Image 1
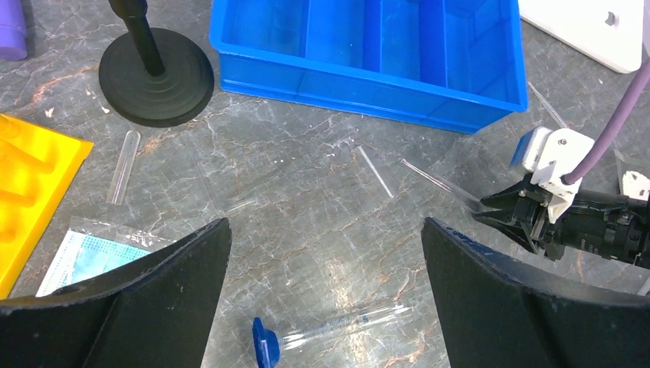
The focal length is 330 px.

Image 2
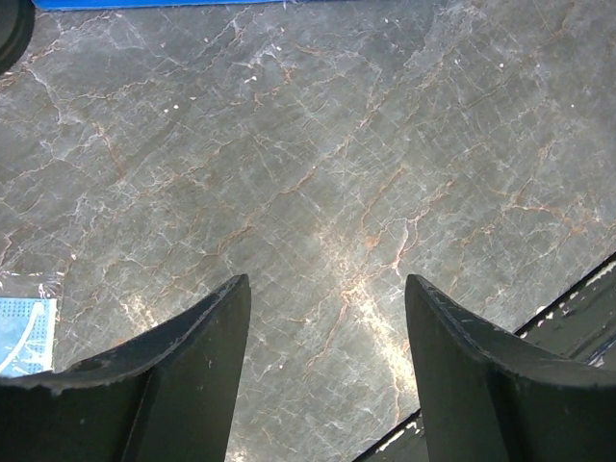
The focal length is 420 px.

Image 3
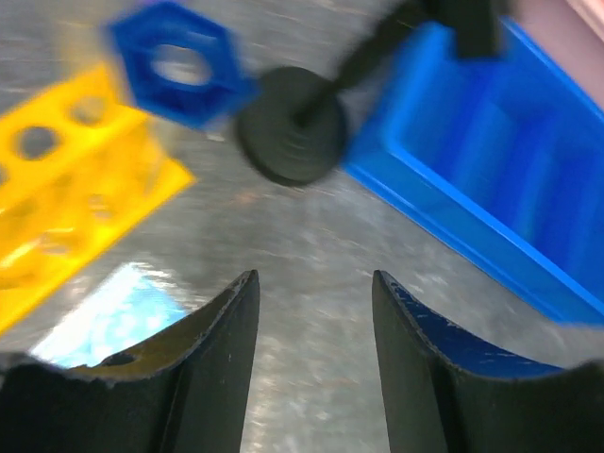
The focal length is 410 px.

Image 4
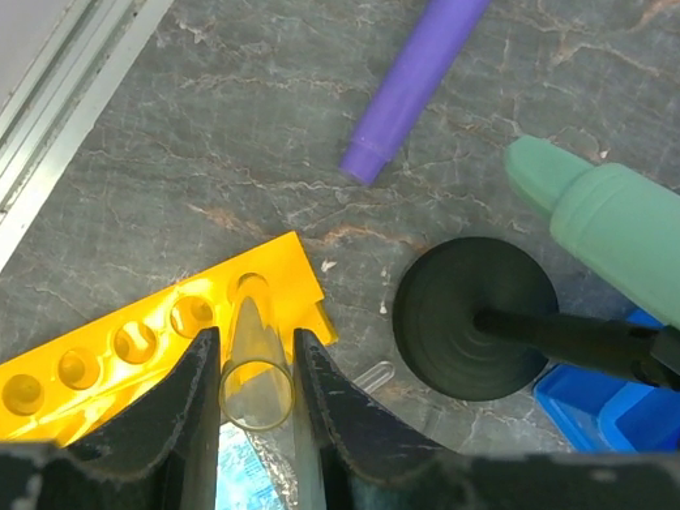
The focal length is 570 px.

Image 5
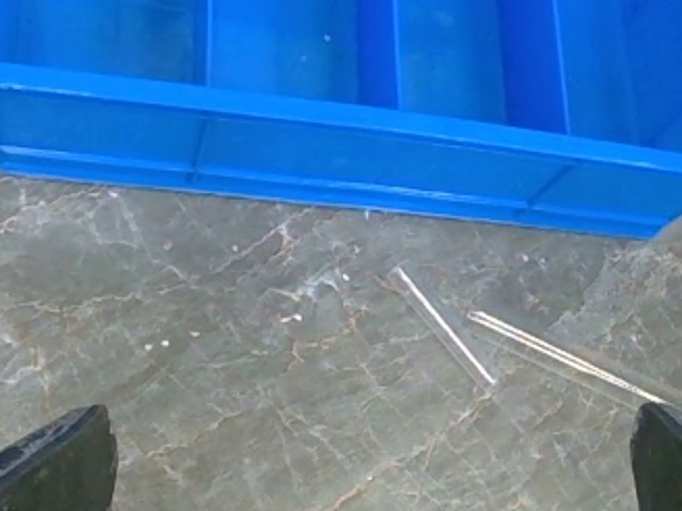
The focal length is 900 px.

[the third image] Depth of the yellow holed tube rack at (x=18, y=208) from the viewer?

~21.9 centimetres

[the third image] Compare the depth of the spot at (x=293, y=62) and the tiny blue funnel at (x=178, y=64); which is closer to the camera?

the tiny blue funnel at (x=178, y=64)

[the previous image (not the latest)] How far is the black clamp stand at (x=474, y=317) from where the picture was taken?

~37.6 centimetres

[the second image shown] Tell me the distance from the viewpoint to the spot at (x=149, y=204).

~29.1 centimetres

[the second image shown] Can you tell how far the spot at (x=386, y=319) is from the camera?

~32.4 centimetres

